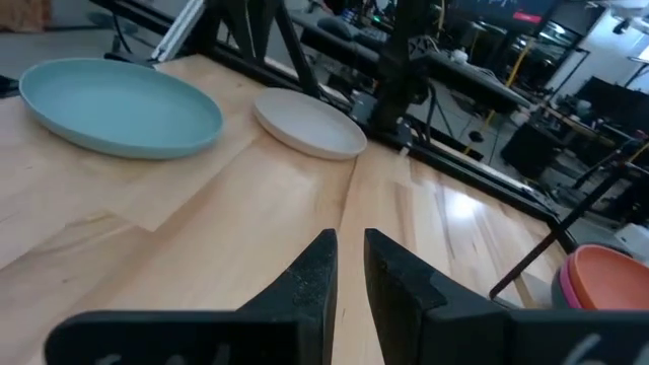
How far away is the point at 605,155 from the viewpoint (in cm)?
336.9

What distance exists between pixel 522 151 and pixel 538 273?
3782 millimetres

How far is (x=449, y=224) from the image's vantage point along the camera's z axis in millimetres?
455

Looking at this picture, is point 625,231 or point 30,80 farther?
point 625,231

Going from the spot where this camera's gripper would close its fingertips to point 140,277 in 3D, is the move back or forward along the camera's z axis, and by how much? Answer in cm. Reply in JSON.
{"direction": "forward", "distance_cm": 10.5}

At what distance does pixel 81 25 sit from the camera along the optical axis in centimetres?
231.1

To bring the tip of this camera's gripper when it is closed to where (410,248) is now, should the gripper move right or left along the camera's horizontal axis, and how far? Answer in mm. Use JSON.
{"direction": "right", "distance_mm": 87}

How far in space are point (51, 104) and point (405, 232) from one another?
38.7 cm

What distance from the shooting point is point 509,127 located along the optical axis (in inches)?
157.19

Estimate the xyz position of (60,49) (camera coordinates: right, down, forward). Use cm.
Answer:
(-156.5, -80.9, 194.0)

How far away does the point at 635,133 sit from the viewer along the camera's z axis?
125.15 inches

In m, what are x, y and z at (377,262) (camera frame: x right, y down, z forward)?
(0.014, 0.020, 0.085)

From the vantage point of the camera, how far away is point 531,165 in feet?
11.872

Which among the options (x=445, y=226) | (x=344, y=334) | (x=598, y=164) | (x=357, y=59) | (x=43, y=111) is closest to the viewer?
(x=344, y=334)

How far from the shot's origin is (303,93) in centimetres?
58.6

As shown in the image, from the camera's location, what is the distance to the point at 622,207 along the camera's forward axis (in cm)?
328.4

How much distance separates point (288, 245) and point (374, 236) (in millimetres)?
206

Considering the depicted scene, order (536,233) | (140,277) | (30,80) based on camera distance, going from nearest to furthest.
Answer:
(140,277) → (30,80) → (536,233)

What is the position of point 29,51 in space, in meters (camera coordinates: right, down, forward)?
(-1.606, -0.733, 1.787)

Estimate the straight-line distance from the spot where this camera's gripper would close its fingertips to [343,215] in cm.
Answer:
26.0

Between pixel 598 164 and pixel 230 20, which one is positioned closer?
pixel 230 20

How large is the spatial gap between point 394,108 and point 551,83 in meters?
5.203

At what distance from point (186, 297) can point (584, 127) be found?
451.2 centimetres

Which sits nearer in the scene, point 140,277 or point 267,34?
point 140,277

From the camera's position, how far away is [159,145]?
0.985 ft

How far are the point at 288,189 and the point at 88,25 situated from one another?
2837 millimetres

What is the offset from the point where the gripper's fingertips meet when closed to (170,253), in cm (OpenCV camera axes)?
(-12.1, 3.2, 12.9)
